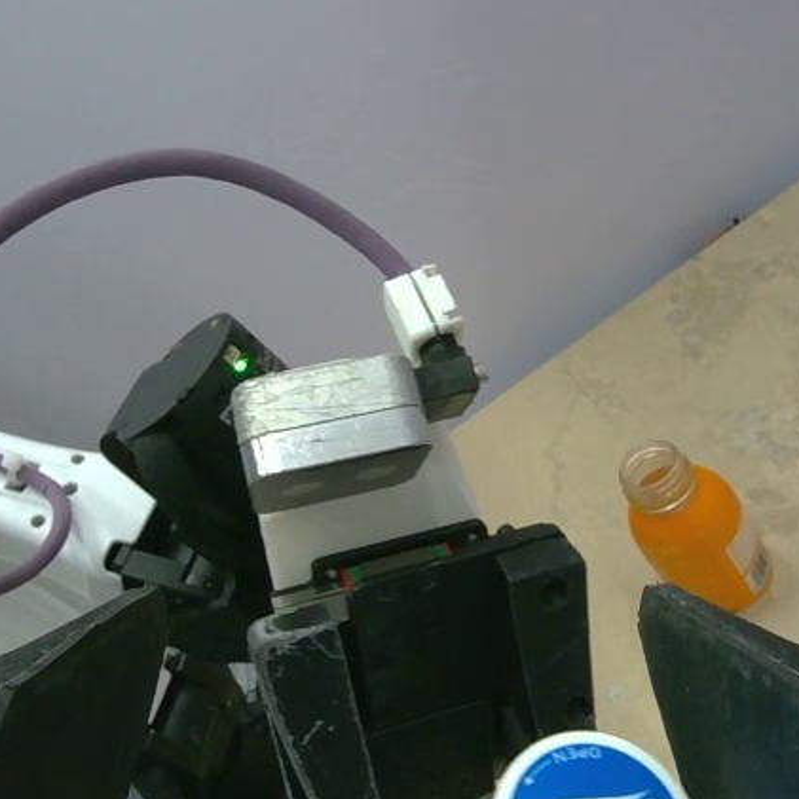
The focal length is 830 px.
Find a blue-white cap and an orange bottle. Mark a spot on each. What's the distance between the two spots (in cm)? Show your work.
Blue-white cap: at (587, 790), depth ~ 11.8 cm
Orange bottle: at (693, 532), depth ~ 45.5 cm
Offset across the image ~ 13.1 cm
Depth offset = 45.5 - 11.8 = 33.7 cm
Straight-line distance = sqrt(offset across the image**2 + depth offset**2) = sqrt(13.1**2 + 33.7**2) = 36.2 cm
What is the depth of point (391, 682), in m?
0.219
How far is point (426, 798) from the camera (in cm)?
23.1
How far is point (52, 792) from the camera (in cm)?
9.6
